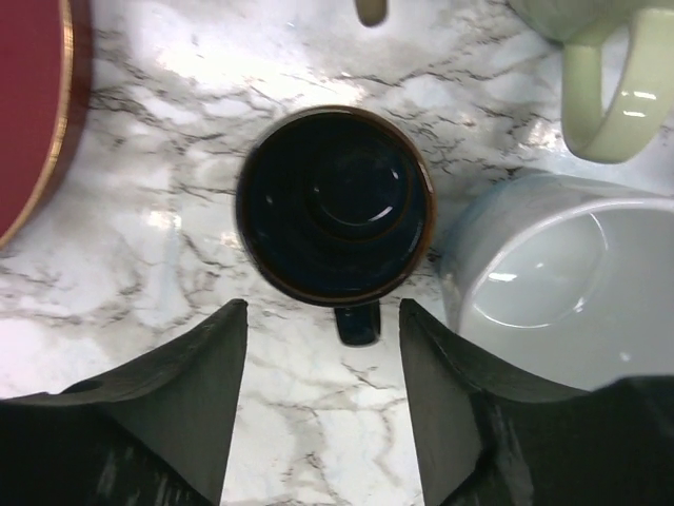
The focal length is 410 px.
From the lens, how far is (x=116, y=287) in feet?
0.798

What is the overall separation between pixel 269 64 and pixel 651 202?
163 mm

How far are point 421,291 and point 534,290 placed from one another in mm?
56

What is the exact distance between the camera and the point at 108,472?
0.061m

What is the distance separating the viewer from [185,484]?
0.287ft

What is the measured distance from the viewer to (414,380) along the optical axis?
0.390ft

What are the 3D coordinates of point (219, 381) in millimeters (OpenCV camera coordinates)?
(-32, 34, 111)

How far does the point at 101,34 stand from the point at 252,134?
8.9cm

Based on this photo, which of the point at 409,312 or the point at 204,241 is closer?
the point at 409,312

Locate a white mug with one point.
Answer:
(548, 285)

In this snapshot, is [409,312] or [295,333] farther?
[295,333]

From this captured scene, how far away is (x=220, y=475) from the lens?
114mm

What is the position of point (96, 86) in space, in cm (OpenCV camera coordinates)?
(-12.5, -8.6, 20.9)

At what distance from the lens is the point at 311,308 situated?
0.228 meters

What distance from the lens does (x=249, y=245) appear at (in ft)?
0.439

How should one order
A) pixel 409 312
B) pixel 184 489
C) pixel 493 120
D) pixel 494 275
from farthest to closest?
1. pixel 494 275
2. pixel 493 120
3. pixel 409 312
4. pixel 184 489

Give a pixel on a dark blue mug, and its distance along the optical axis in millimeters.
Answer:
[335, 206], 199 millimeters

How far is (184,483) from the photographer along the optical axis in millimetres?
87

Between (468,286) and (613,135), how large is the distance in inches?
2.27
